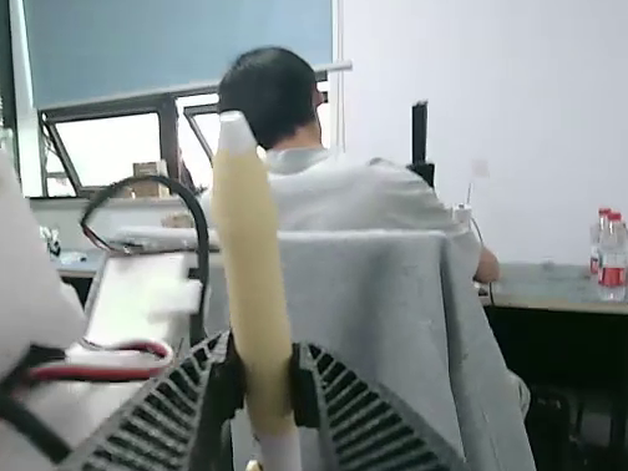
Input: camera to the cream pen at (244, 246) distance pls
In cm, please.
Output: 11.3 cm
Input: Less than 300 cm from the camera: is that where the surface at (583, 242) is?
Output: yes
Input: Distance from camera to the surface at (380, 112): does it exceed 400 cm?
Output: no
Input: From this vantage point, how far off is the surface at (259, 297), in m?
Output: 0.117 m
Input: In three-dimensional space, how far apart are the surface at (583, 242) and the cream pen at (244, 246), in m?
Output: 1.513 m
